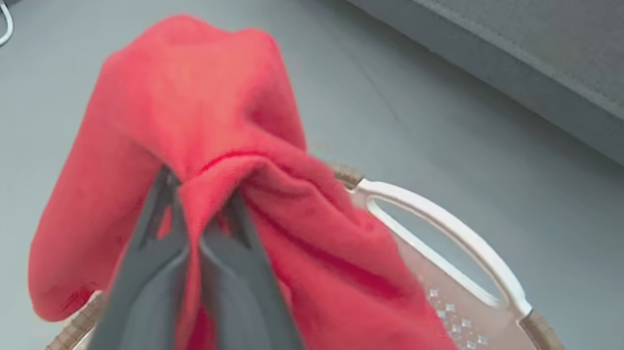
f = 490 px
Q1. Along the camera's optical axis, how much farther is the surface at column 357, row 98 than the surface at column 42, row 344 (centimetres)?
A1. 14.8 cm.

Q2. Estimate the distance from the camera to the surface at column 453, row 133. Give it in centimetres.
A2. 53.6 cm.

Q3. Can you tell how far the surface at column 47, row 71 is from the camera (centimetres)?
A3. 53.4 cm.

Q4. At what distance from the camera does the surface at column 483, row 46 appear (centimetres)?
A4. 45.1 cm.

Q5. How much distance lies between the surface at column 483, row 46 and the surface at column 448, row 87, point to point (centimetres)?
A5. 11.3 cm.

